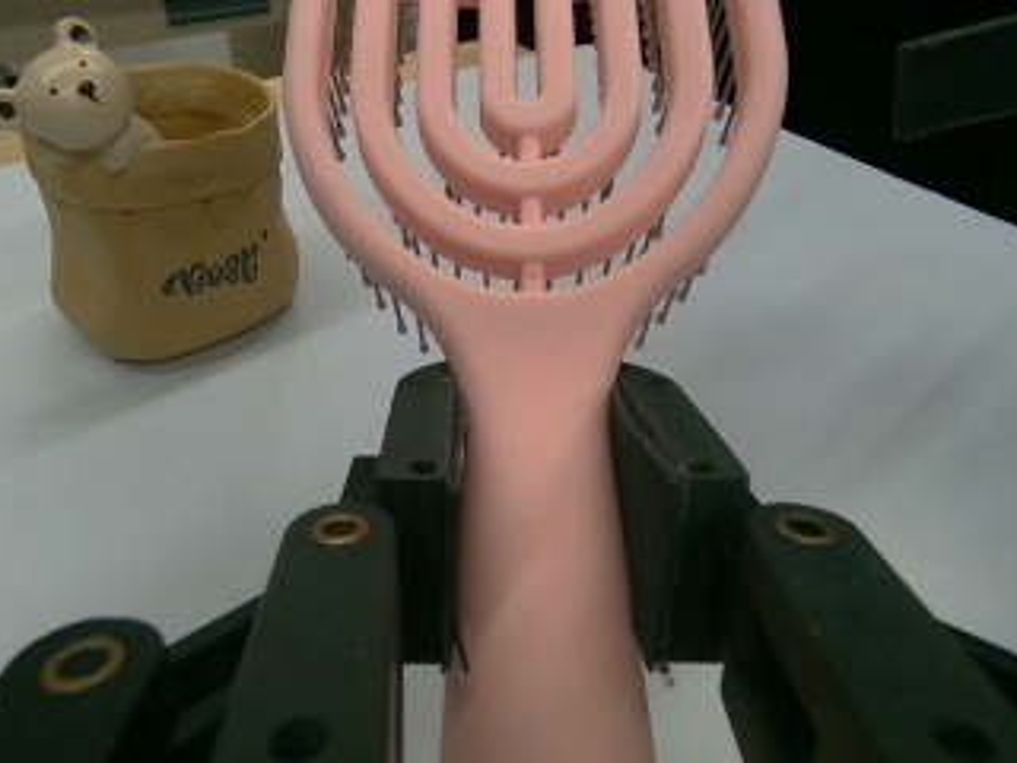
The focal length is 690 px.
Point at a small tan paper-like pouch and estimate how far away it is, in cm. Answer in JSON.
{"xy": [173, 246], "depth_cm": 21.4}
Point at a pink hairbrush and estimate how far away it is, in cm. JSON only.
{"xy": [519, 214], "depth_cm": 8.8}
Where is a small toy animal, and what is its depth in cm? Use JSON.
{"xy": [68, 103], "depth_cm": 17.5}
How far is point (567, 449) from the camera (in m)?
0.081
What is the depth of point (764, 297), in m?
0.301
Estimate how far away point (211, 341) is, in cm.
24.4
